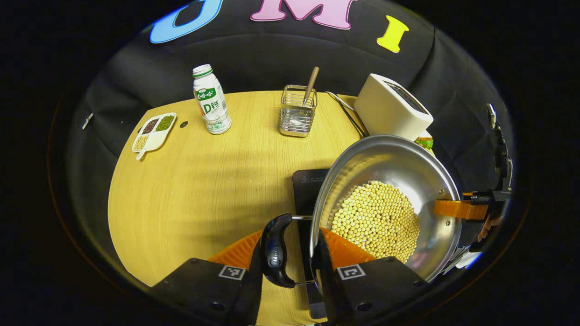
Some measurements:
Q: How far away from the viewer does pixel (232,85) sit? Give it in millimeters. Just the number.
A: 472
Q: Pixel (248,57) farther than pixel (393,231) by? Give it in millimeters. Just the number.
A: 212
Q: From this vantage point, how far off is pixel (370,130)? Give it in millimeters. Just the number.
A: 363
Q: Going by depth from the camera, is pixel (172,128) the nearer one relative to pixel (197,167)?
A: no
